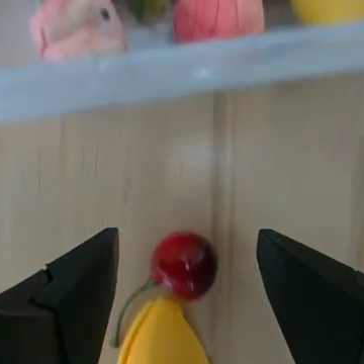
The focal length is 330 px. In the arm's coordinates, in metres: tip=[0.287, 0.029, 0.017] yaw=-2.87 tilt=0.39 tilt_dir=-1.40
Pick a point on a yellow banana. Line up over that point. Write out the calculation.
Yellow banana: at (159, 339)
Spot straight below the gripper: (185, 238)
Offset right in the image ≈ -0.010 m
Offset up in the image ≈ -0.037 m
Image right, in the arm's axes = (cos(yaw), sin(yaw)) = (cos(-2.87), sin(-2.87)) = (-0.963, -0.268)
Image up, in the arm's axes = (-sin(yaw), cos(yaw)) = (0.268, -0.963)
Move = offset right × image right + offset up × image up = -0.010 × (-0.963, -0.268) + (-0.037) × (0.268, -0.963) = (0.000, 0.038) m
New position = tip + move = (0.287, 0.029) + (0.000, 0.038) = (0.287, 0.067) m
Length of the move = √(0.000² + 0.038²) = 0.038 m
Lined up already (within 0.02 m)? 0.038 ≥ 0.02, so no
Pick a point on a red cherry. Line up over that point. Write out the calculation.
Red cherry: at (183, 265)
Spot straight below the gripper: (185, 238)
Offset right in the image ≈ -0.001 m
Offset up in the image ≈ -0.009 m
Image right, in the arm's axes = (cos(yaw), sin(yaw)) = (cos(-2.87), sin(-2.87)) = (-0.963, -0.268)
Image up, in the arm's axes = (-sin(yaw), cos(yaw)) = (0.268, -0.963)
Move = offset right × image right + offset up × image up = -0.001 × (-0.963, -0.268) + (-0.009) × (0.268, -0.963) = (-0.001, 0.009) m
New position = tip + move = (0.287, 0.029) + (-0.001, 0.009) = (0.286, 0.038) m
Length of the move = √((-0.001)² + 0.009²) = 0.009 m
Lined up already (within 0.02 m)? 0.009 < 0.02, so yes
